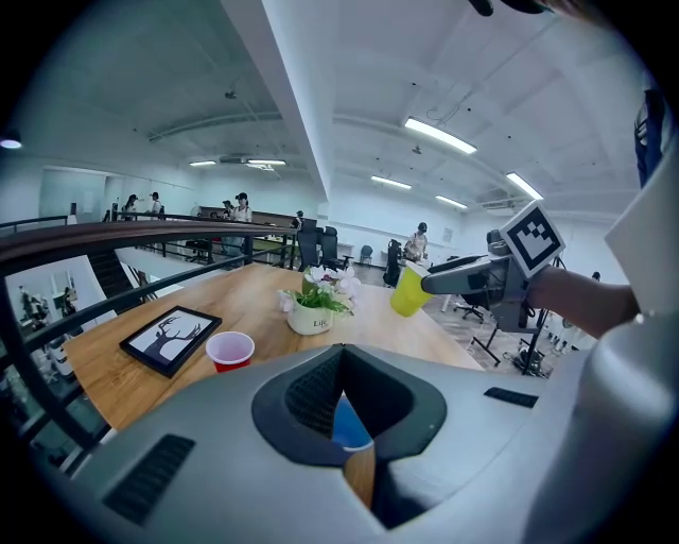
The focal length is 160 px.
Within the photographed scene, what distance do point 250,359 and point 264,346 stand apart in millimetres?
50

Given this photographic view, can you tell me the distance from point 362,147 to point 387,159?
845 millimetres

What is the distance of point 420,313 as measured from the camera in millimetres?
701

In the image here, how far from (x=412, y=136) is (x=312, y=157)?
223.0 centimetres

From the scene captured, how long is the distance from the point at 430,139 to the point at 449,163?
1.086m

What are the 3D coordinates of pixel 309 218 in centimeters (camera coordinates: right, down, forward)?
(-107.5, -178.0, 543.3)

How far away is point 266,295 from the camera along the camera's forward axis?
1.889 ft

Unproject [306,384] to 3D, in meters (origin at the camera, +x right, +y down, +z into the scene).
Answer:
(-0.016, 0.056, 0.067)

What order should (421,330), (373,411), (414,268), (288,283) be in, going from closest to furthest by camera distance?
(373,411), (414,268), (421,330), (288,283)

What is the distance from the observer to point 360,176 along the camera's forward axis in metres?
5.025

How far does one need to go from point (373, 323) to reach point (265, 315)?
1.185 ft

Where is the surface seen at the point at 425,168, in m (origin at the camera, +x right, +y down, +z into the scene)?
(2.429, -2.842, 3.774)

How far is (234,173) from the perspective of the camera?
15.571 ft

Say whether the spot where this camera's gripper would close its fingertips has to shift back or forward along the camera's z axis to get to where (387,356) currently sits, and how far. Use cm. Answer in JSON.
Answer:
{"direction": "back", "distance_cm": 2.4}

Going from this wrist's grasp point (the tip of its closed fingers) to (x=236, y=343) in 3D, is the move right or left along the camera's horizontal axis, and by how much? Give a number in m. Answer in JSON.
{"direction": "left", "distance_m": 0.187}

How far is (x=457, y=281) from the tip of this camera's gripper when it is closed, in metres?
0.160

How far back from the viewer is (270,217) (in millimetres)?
5275

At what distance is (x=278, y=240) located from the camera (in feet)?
8.782

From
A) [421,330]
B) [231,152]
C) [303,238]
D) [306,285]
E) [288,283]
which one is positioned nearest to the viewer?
[306,285]

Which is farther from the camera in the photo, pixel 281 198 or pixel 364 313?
pixel 281 198

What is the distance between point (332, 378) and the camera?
89 mm

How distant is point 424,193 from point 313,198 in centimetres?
404.1

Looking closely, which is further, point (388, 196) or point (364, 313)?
point (388, 196)

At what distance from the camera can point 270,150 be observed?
12.819 ft

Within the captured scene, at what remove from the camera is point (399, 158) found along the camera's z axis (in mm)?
3668

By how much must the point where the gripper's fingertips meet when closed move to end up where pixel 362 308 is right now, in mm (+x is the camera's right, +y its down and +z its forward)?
(85, 112, 542)

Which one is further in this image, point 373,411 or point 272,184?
point 272,184
